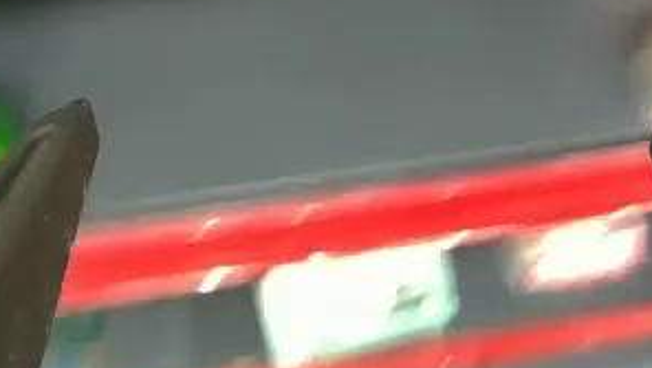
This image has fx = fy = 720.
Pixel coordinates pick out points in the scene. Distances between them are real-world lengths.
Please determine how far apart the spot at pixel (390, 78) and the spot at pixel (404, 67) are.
roughly 1.1 centimetres
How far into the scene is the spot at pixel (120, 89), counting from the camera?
roughly 38.7 centimetres
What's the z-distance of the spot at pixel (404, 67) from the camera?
roughly 39.7 centimetres
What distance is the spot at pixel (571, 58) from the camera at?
roughly 40.2 centimetres
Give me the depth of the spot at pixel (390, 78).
roughly 39.3 centimetres
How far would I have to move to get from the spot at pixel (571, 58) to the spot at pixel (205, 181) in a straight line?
roughly 21.5 centimetres
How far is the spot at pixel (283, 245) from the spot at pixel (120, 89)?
roughly 12.5 centimetres
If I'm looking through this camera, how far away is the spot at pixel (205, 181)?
roughly 36.1 centimetres
